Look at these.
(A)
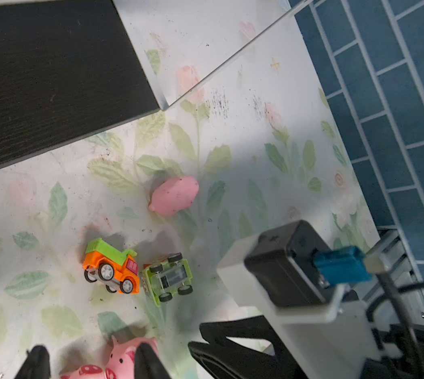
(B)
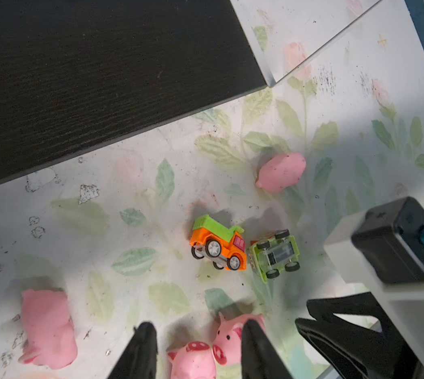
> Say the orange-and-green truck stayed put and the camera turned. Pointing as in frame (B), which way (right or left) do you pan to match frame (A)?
right
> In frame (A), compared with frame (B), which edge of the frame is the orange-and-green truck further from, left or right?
right
